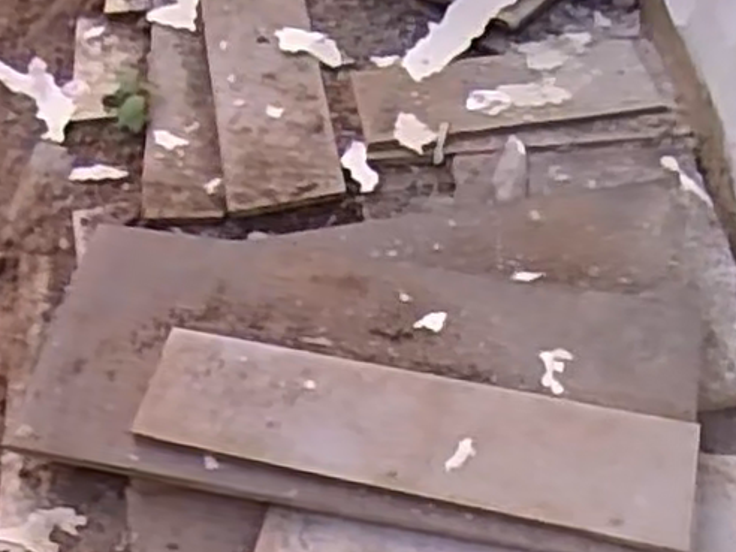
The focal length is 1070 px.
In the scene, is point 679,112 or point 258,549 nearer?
point 258,549

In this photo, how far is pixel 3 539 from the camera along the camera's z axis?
1.860 feet

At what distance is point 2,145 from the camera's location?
747 mm

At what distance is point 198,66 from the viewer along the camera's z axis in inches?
29.35

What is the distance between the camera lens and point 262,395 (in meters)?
0.56

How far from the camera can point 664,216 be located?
63.3 cm

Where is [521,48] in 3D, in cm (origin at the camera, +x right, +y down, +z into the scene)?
(10.7, -15.9, 74.7)

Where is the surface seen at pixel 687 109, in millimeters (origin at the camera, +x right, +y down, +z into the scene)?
(205, -107, 691)

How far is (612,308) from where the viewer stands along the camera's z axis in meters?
0.59

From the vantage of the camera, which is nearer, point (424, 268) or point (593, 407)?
point (593, 407)

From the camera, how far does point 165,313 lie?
0.61 m

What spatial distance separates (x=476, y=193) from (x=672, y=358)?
0.550 feet

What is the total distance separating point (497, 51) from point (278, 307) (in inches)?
10.32

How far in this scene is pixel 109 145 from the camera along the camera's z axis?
0.74m

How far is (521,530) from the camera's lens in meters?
0.52

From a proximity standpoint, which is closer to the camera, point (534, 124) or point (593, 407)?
point (593, 407)

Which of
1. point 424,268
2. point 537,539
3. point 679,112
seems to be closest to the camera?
point 537,539

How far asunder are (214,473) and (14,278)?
219mm

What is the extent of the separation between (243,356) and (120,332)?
0.08 metres

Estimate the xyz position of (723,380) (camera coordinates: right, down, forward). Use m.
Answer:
(0.188, 0.055, 0.571)

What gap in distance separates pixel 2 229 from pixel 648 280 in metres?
0.41

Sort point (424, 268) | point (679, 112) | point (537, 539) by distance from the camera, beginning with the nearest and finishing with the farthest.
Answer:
point (537, 539), point (424, 268), point (679, 112)

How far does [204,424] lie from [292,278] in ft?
0.34
